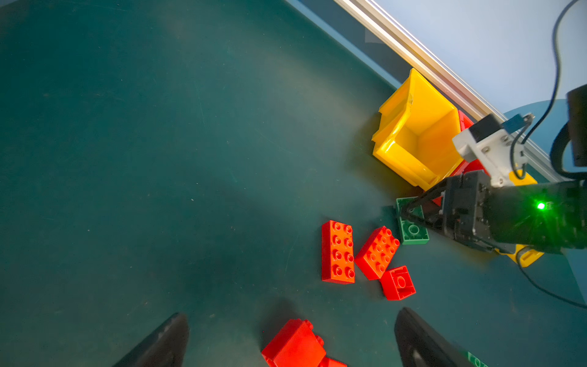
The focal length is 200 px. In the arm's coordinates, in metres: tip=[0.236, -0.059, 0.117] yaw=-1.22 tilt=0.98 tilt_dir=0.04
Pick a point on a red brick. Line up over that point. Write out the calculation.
Red brick: pixel (293, 345)
Going straight down, the gripper lands at: (236, 310)
Offset right in the image ≈ 0.041 m
Offset up in the image ≈ -0.024 m
Image right, in the arm's axes = (cos(yaw), sin(yaw)) = (cos(-1.22), sin(-1.22)) = (0.344, -0.939)
Image up, in the arm's axes = (-sin(yaw), cos(yaw)) = (0.939, 0.344)
Move = offset right * image right + offset up * image up = 0.041 * (0.344, -0.939) + (-0.024) * (0.939, 0.344) = (-0.008, -0.047) m
Goal = tip + move = (0.236, -0.059) + (-0.008, -0.047) = (0.228, -0.106) m
Distance to move = sqrt((-0.008)^2 + (-0.047)^2) = 0.048 m
Lined up to begin with (within 0.02 m)? 0.048 >= 0.02, so no
